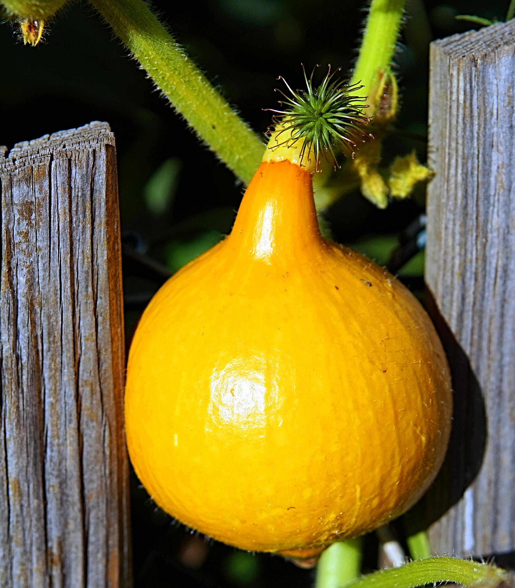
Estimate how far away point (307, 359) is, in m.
0.549
